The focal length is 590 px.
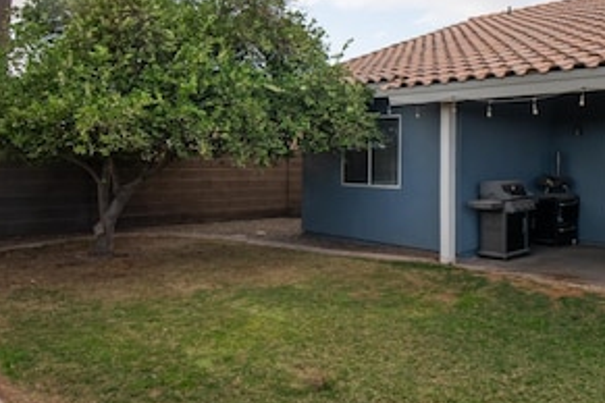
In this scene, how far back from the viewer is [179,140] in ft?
26.6

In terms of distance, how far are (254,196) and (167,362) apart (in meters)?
10.4

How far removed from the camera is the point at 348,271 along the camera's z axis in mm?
8570

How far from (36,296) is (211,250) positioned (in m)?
3.27

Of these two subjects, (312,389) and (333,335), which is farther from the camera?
(333,335)

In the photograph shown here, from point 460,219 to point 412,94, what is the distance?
2.06m

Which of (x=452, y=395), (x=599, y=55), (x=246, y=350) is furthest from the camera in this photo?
(x=599, y=55)

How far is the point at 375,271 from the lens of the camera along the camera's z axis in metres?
8.50

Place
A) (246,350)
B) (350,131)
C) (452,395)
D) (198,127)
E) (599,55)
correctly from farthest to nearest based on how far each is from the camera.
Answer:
(350,131)
(198,127)
(599,55)
(246,350)
(452,395)

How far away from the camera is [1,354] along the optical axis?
5914 millimetres

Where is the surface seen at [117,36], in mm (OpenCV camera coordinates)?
(-2269, -2154, 8258)

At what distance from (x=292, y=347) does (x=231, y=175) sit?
1002cm

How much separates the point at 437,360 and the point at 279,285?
3.35m

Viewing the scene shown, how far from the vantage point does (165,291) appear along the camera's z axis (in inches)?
312

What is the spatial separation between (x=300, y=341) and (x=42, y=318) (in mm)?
2939

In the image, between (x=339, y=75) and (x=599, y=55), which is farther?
(x=339, y=75)

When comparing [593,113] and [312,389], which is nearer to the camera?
[312,389]

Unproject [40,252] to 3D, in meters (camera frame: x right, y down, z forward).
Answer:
(-4.19, 0.81, 11.33)

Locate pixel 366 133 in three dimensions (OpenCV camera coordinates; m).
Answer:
(1.08, -1.10, 9.51)

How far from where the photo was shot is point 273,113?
898 centimetres

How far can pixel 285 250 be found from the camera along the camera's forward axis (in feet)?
35.0

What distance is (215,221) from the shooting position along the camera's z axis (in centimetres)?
1510

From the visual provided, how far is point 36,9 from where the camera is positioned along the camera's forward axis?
9.26 metres
